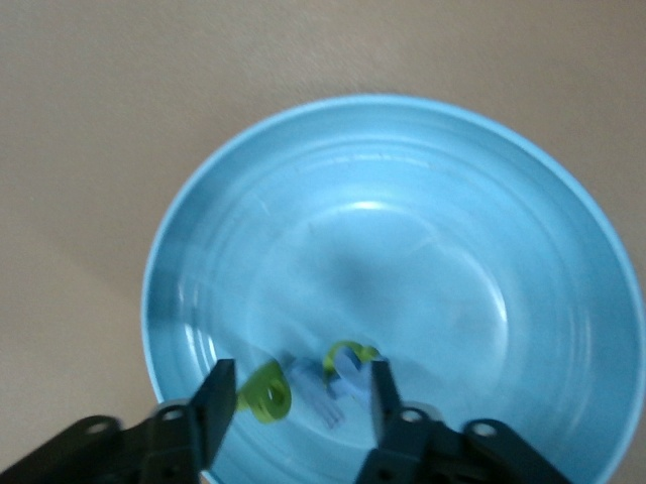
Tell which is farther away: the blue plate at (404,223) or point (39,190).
point (39,190)
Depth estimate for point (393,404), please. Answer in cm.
12.4
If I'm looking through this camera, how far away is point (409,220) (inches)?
6.4
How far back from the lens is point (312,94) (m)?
0.169
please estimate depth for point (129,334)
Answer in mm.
210
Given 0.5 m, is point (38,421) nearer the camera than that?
Yes.
